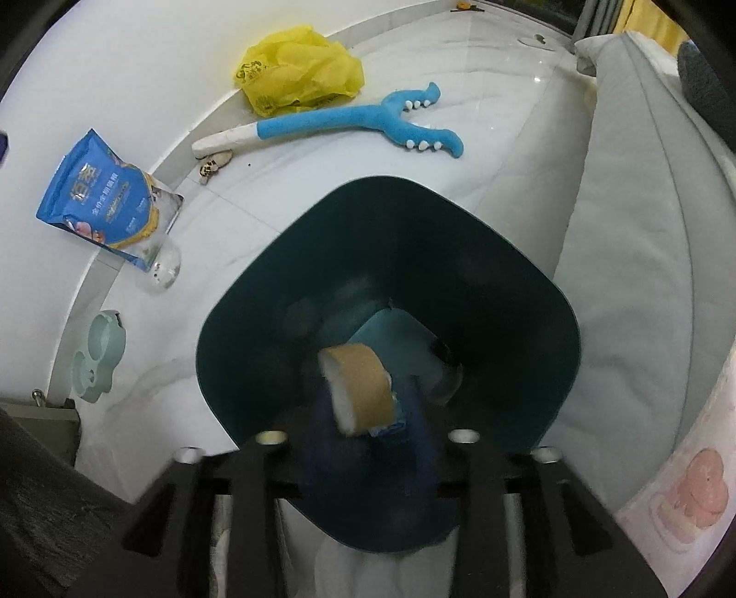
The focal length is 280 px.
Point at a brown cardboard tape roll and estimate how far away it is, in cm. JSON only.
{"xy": [361, 391], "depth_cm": 11.1}
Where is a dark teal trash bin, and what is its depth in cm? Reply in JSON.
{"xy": [529, 295], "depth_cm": 18.4}
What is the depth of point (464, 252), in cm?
21.4
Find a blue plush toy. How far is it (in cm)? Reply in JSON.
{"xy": [350, 122], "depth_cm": 54.4}
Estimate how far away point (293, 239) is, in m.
0.202
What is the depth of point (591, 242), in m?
0.195
